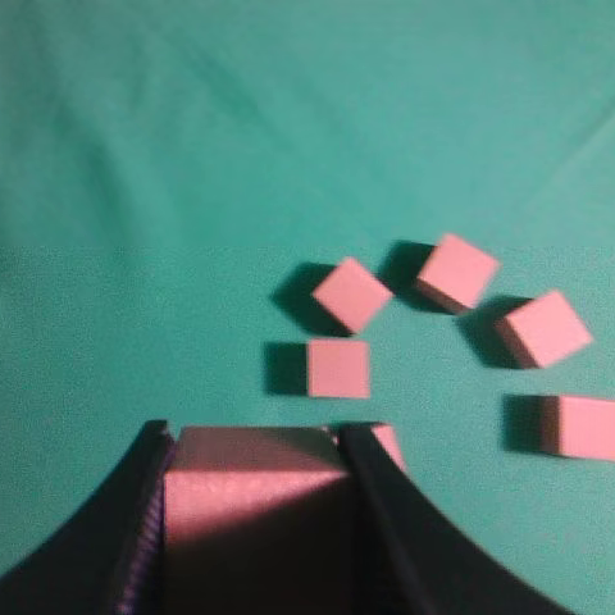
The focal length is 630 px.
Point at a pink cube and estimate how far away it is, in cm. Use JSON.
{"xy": [458, 269], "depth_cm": 33.9}
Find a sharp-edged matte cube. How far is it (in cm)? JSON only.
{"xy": [586, 428], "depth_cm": 32.2}
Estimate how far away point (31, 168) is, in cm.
40.8
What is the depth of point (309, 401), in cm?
36.0
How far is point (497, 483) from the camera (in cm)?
34.5
